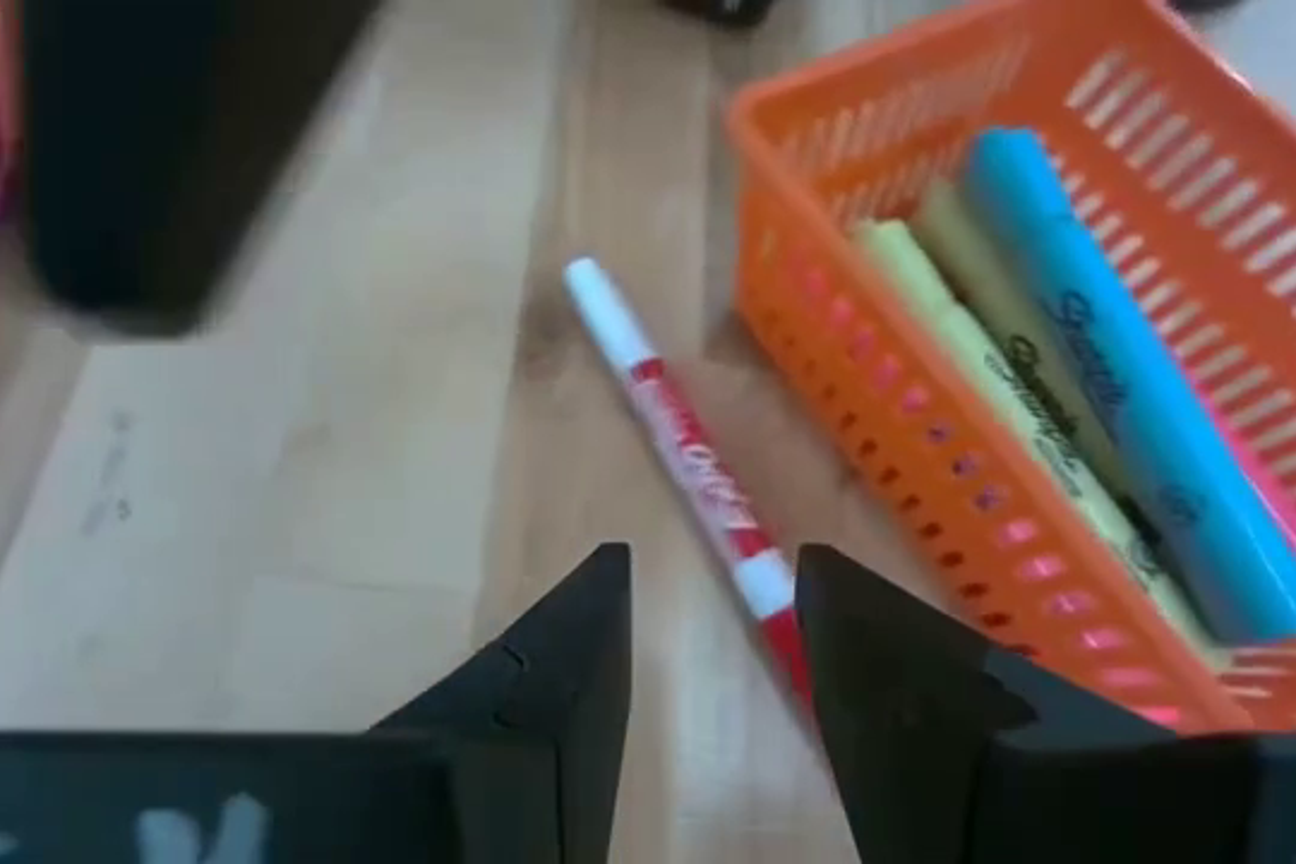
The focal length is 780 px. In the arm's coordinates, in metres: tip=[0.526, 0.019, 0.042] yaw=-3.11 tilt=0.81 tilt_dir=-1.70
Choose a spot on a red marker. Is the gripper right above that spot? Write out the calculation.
Red marker: pixel (716, 500)
Where the gripper would land: (650, 636)
Gap right in the image ≈ 0.012 m
Gap up in the image ≈ 0.027 m
Image right, in the arm's axes = (cos(yaw), sin(yaw)) = (cos(-3.11), sin(-3.11)) = (-1.000, -0.032)
Image up, in the arm's axes = (-sin(yaw), cos(yaw)) = (0.032, -1.000)
Move = gap right × image right + gap up × image up = 0.012 × (-1.000, -0.032) + 0.027 × (0.032, -1.000) = (-0.011, -0.027) m
Goal = tip + move = (0.526, 0.019) + (-0.011, -0.027) = (0.515, -0.008) m
Distance to move = √((-0.011)² + (-0.027)²) = 0.029 m
Lined up (within 0.02 m)? 0.029 ≥ 0.02, so no
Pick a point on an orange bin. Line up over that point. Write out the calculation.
Orange bin: pixel (1254, 243)
Where the gripper would land: (650, 636)
Gap right in the image ≈ 0.128 m
Gap up in the image ≈ 0.082 m
Image right, in the arm's axes = (cos(yaw), sin(yaw)) = (cos(-3.11), sin(-3.11)) = (-1.000, -0.032)
Image up, in the arm's axes = (-sin(yaw), cos(yaw)) = (0.032, -1.000)
Move = gap right × image right + gap up × image up = 0.128 × (-1.000, -0.032) + 0.082 × (0.032, -1.000) = (-0.125, -0.086) m
Goal = tip + move = (0.526, 0.019) + (-0.125, -0.086) = (0.401, -0.067) m
Distance to move = √((-0.125)² + (-0.086)²) = 0.152 m
Already lined up (within 0.02 m)? 0.152 ≥ 0.02, so no
